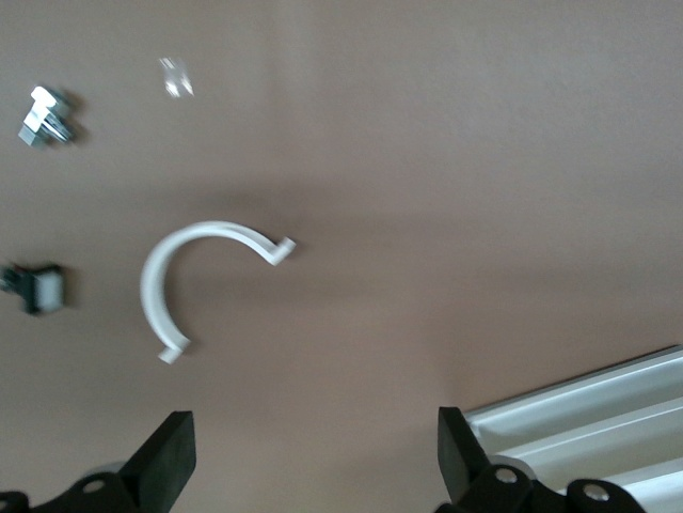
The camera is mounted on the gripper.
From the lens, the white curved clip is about 0.417 m away.
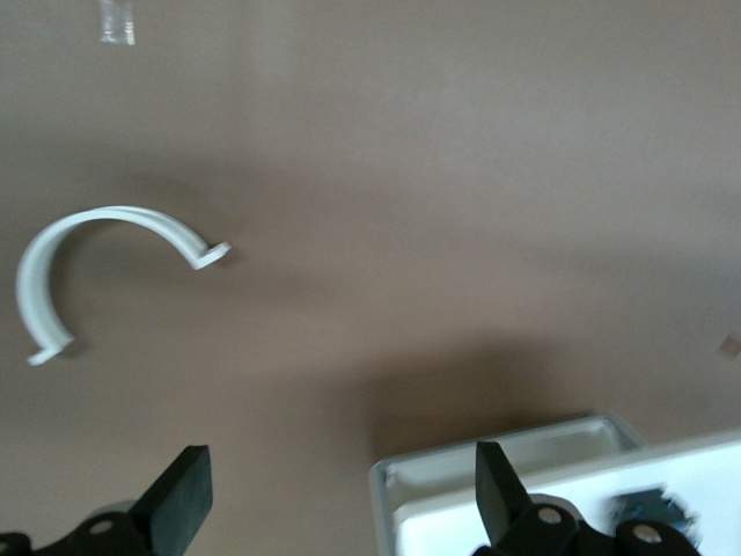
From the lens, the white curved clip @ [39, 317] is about 0.385 m away.
